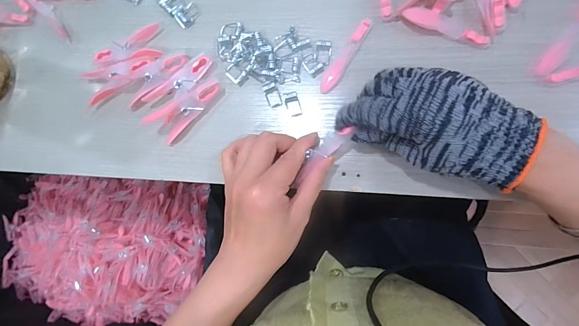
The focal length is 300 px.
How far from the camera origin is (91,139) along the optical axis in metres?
0.335

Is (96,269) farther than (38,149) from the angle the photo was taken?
Yes

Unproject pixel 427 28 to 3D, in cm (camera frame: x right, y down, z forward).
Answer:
(12.7, -12.3, 27.8)

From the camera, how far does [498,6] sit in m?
0.266

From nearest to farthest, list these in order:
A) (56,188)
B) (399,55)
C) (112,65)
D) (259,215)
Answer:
1. (259,215)
2. (399,55)
3. (112,65)
4. (56,188)

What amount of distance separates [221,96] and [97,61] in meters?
0.142

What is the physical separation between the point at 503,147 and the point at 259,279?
20.4 centimetres

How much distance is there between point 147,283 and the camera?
2.208 feet

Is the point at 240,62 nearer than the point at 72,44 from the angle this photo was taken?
Yes

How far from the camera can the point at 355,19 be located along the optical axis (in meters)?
0.293

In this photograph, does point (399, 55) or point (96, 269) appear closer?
point (399, 55)

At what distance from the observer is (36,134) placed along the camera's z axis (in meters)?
0.339

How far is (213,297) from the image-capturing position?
25.5cm

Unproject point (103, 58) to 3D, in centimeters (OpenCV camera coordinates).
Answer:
(-19.6, -11.1, 32.1)

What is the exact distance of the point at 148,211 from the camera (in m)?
0.688

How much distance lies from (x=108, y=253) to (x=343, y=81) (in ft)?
2.147

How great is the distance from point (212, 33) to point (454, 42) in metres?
0.233

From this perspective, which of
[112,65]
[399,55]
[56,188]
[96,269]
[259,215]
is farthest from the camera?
[56,188]

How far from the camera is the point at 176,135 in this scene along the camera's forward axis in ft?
1.013

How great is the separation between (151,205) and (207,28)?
0.498m

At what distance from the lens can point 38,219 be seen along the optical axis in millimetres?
805

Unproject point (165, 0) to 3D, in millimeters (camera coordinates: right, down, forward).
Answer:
(-130, -171, 320)

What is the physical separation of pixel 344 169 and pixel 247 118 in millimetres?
108
